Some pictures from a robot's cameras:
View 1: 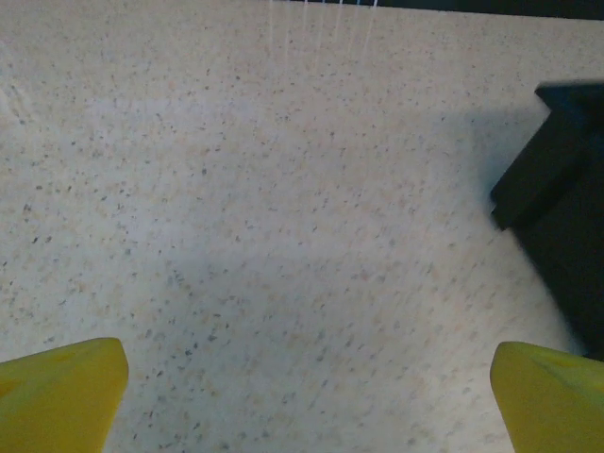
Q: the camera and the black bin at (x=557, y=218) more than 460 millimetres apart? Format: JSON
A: {"value": false}
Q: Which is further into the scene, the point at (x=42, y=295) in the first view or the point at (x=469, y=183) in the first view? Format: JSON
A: {"value": "point at (x=469, y=183) in the first view"}
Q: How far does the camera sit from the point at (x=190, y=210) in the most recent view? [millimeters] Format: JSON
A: {"value_mm": 220}
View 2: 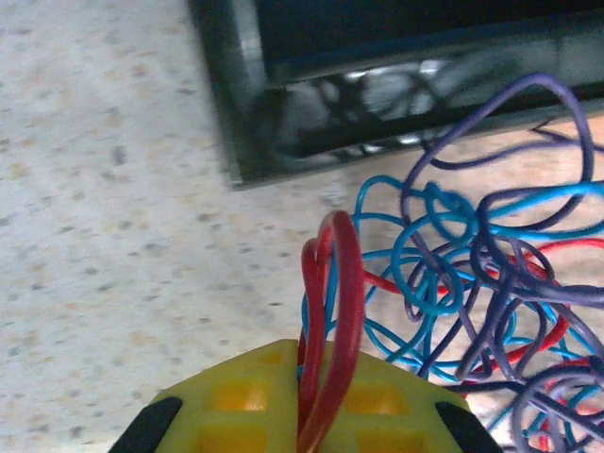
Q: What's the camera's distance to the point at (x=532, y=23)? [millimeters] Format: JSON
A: {"value_mm": 79}
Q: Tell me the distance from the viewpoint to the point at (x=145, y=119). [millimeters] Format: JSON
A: {"value_mm": 106}
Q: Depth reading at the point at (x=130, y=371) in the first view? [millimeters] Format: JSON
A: {"value_mm": 167}
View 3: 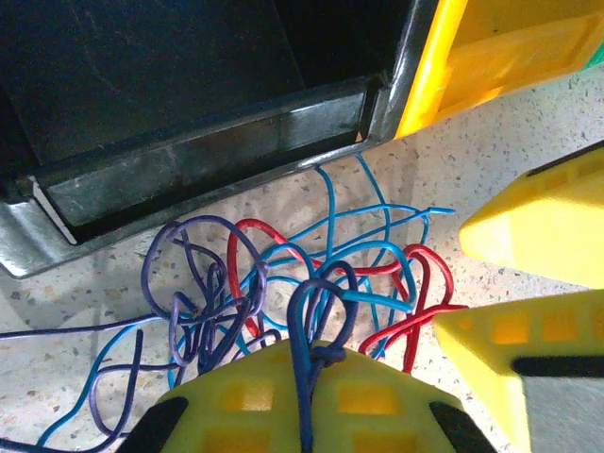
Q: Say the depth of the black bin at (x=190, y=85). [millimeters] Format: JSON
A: {"value_mm": 132}
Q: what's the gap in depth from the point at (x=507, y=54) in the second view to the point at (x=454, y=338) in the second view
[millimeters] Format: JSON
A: {"value_mm": 42}
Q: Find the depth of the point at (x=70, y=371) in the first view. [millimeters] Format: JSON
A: {"value_mm": 74}
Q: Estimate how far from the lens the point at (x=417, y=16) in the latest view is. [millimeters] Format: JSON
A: {"value_mm": 96}
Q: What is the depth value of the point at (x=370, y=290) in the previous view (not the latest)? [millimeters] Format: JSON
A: {"value_mm": 117}
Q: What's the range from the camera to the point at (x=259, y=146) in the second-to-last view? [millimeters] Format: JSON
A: {"value_mm": 75}
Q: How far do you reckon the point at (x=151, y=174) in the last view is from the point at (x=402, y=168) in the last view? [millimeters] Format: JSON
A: {"value_mm": 116}
